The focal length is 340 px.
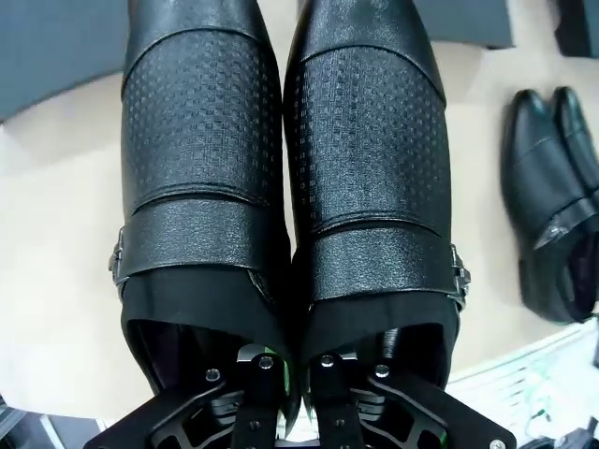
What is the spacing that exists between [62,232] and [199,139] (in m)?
0.296

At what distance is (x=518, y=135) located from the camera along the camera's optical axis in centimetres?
30.7

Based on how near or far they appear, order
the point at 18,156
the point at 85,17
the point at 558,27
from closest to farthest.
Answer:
1. the point at 85,17
2. the point at 18,156
3. the point at 558,27

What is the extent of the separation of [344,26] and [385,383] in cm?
12.8

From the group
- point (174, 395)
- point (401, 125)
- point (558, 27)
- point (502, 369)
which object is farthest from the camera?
point (502, 369)

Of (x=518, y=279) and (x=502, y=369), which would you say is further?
(x=502, y=369)

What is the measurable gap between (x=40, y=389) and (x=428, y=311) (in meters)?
0.471

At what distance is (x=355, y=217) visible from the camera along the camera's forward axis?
110 millimetres

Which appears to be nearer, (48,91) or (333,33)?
(333,33)

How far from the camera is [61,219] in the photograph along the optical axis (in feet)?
0.991

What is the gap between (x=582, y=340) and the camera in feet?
1.707

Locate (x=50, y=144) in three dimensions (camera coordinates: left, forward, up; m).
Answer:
(0.272, 0.293, 0.093)

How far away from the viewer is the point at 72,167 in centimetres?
29.9

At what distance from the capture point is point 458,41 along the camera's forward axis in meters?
0.262

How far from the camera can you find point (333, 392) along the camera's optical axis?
0.294ft

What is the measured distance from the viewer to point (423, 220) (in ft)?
0.368

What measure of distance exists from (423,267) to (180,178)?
8.5 cm

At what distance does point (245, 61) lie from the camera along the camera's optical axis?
118 millimetres

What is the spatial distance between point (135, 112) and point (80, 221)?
0.254 m

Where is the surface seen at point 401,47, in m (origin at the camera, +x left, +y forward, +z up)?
(-0.041, 0.117, 0.072)

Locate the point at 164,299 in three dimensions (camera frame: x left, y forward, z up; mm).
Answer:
(40, 95, -21)

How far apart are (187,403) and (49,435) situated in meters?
1.968

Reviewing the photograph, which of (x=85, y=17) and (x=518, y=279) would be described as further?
(x=518, y=279)
